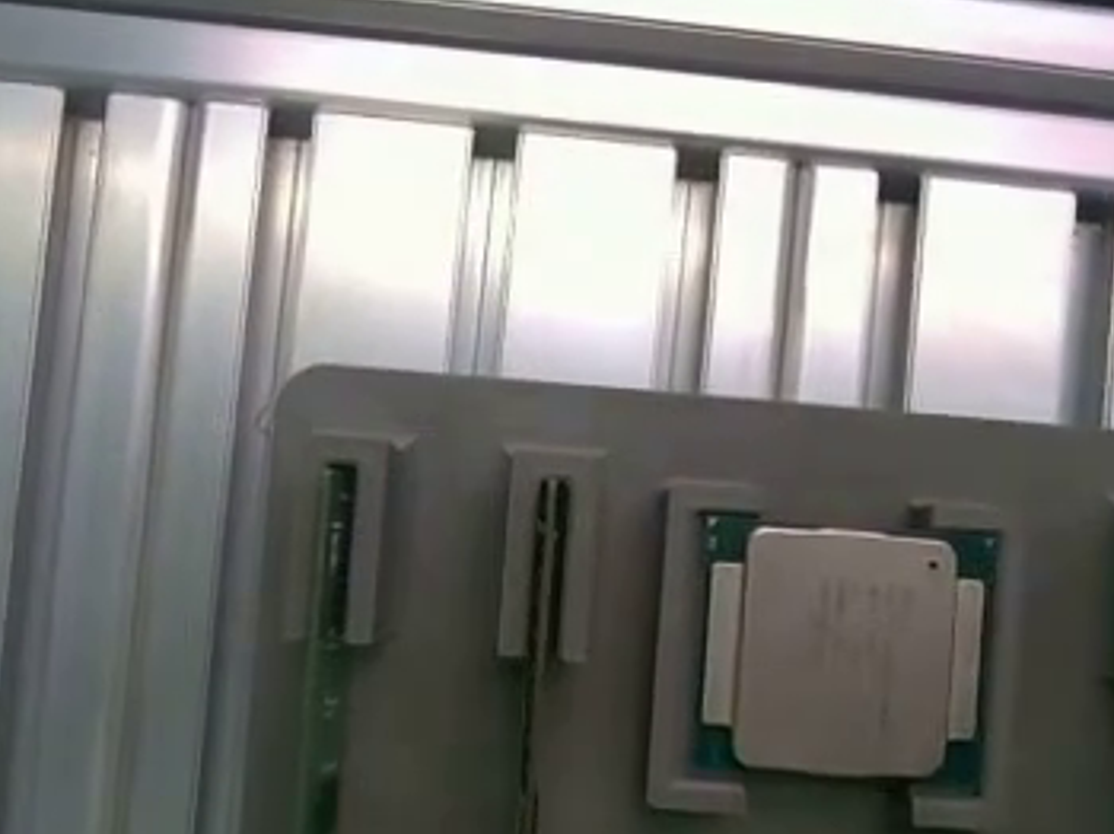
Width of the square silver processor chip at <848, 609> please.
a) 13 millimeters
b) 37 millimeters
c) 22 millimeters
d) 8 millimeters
b

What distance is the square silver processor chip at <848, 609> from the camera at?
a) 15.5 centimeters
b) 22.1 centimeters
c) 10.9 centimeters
b

